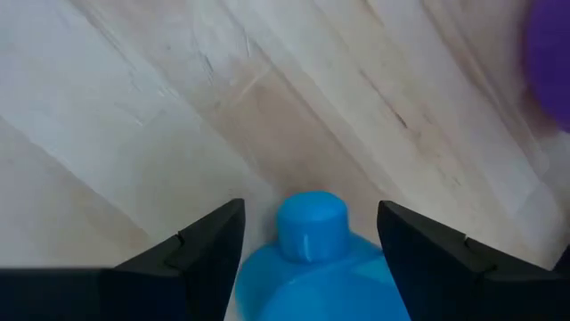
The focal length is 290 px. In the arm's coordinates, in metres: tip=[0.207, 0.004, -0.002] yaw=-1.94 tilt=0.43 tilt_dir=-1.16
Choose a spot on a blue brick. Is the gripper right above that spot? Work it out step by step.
Blue brick: at (311, 267)
Spot straight below the gripper: (313, 211)
Gap right in the picture: about -0.004 m
Gap up in the picture: about -0.018 m
Picture right, in the arm's axes = (cos(yaw), sin(yaw)) = (cos(-1.94), sin(-1.94)) = (-0.361, -0.933)
Picture up, in the arm's axes = (-sin(yaw), cos(yaw)) = (0.933, -0.361)
Move = gap right * picture right + gap up * picture up = -0.004 * (-0.361, -0.933) + (-0.018) * (0.933, -0.361) = (-0.015, 0.010) m
New position = tip + move = (0.207, 0.004) + (-0.015, 0.010) = (0.192, 0.014) m
Distance to move = sqrt((-0.015)^2 + 0.010^2) = 0.018 m
Lined up (within 0.02 m)? 0.018 < 0.02, so yes
